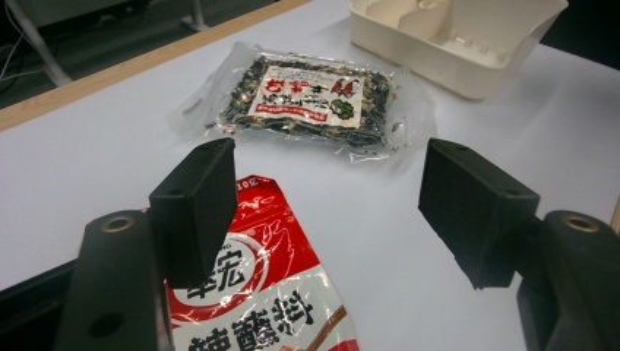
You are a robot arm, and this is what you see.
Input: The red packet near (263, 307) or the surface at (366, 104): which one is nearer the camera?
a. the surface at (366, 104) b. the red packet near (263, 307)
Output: b. the red packet near (263, 307)
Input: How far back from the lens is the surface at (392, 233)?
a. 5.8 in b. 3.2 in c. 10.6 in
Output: c. 10.6 in
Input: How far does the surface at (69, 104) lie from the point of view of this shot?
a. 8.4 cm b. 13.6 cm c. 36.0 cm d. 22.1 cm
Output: c. 36.0 cm
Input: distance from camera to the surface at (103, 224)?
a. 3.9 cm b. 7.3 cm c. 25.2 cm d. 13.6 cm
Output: b. 7.3 cm
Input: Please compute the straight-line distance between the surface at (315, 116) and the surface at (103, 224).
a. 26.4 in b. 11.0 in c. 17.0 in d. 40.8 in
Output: b. 11.0 in
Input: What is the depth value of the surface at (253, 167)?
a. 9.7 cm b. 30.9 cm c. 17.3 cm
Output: b. 30.9 cm
